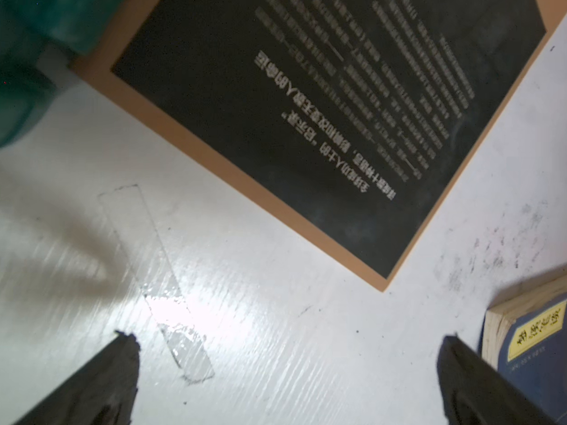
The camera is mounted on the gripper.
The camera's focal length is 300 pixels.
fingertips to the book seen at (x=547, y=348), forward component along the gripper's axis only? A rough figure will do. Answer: 0.11m
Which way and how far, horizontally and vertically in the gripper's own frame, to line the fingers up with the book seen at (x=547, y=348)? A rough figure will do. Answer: Right: 0.23m and down: 0.16m
